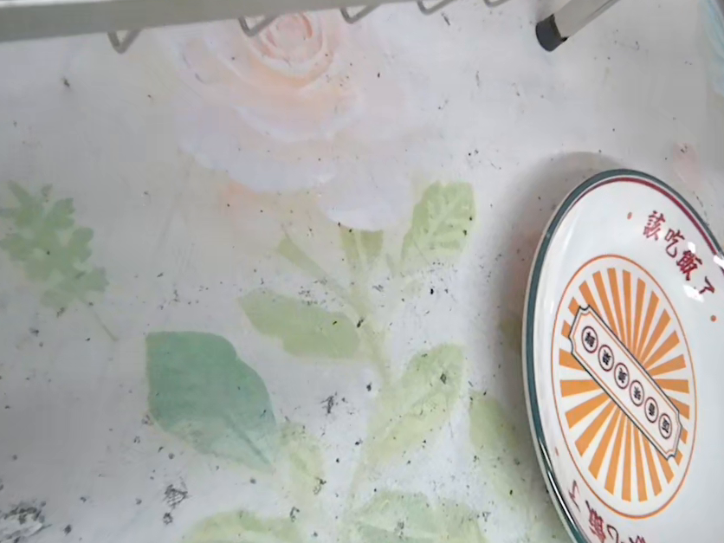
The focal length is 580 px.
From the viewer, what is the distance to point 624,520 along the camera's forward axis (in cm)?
26.7

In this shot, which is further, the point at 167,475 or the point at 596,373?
the point at 596,373

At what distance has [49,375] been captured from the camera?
0.170m

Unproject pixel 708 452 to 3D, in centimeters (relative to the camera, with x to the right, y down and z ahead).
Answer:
(20.2, 9.9, 31.5)

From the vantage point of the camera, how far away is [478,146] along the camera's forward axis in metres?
0.271

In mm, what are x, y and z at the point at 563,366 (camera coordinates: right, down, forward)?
(98, 43, 272)

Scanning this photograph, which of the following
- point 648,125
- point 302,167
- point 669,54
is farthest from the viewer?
point 669,54

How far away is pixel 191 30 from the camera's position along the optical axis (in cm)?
20.9

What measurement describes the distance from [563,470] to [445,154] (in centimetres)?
14.0

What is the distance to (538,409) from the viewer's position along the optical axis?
0.230 m

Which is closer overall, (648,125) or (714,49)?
(648,125)

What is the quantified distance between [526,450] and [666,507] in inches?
4.07

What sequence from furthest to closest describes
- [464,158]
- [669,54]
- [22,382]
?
[669,54], [464,158], [22,382]

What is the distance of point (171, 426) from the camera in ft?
0.597

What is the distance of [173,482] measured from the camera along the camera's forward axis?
17.9cm

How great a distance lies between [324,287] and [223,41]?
89 mm

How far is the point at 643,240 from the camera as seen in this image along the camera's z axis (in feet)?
1.051

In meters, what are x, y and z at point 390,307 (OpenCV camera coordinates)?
(0.012, 0.013, 0.229)

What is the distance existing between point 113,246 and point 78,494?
0.066m

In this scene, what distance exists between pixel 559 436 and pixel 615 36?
0.803 ft

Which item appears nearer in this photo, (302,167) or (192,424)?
(192,424)

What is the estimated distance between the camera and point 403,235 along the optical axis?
23.9 cm

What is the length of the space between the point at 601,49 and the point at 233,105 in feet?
0.799
